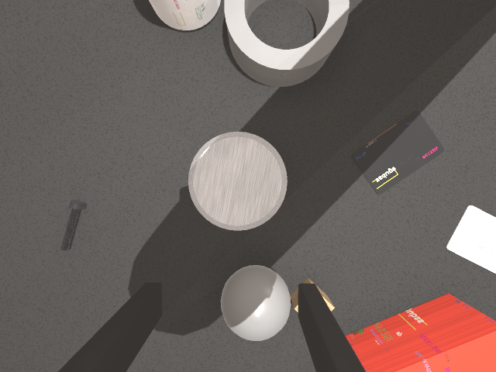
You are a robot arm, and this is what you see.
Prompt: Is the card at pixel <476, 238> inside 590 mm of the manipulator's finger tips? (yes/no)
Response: Yes.

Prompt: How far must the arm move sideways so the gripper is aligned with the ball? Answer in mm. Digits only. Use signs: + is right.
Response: 14

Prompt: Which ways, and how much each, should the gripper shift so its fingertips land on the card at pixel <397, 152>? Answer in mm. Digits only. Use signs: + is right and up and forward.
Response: (168, 82, 177)

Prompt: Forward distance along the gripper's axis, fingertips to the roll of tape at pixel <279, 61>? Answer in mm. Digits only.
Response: 130

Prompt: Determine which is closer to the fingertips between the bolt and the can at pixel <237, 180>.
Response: can

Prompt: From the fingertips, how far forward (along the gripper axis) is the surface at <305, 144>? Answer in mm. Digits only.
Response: 178

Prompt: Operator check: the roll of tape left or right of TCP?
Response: right

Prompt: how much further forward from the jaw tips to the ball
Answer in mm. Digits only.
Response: 111

